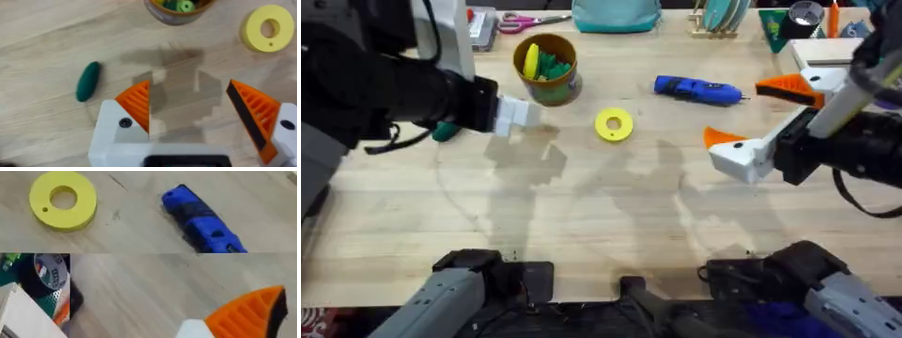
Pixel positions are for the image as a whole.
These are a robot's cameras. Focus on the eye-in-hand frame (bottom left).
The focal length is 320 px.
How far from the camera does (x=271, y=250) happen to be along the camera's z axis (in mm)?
508

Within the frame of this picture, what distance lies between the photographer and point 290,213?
1.777ft

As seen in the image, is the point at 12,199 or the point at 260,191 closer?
the point at 12,199

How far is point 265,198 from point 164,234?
0.626ft

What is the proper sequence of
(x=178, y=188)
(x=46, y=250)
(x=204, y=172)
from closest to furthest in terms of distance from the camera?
(x=46, y=250)
(x=178, y=188)
(x=204, y=172)

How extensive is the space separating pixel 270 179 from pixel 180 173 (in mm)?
158

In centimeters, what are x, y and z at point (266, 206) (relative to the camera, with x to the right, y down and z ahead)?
(18.9, -7.6, 53.4)

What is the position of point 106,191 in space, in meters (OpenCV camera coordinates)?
(-0.061, -0.091, 0.469)

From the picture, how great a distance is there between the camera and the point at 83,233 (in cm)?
43.7

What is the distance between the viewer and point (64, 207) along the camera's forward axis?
1.436 ft

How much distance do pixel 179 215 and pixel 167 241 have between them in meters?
0.039

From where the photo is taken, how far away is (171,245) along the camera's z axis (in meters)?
0.466

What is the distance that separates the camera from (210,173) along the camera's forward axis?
0.528 metres

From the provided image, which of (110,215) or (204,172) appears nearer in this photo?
(110,215)

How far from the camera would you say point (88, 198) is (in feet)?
1.440

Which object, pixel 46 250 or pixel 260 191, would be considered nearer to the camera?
pixel 46 250

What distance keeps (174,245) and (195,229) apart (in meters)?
0.039

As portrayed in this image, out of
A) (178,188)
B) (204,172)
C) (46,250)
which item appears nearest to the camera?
(46,250)

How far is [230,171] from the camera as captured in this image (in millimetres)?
540

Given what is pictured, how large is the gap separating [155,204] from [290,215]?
8.95 inches

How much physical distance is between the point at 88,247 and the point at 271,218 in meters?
0.296

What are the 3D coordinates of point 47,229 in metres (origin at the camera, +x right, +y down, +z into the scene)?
(-0.137, -0.034, 0.426)

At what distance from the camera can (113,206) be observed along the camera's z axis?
46.3 centimetres
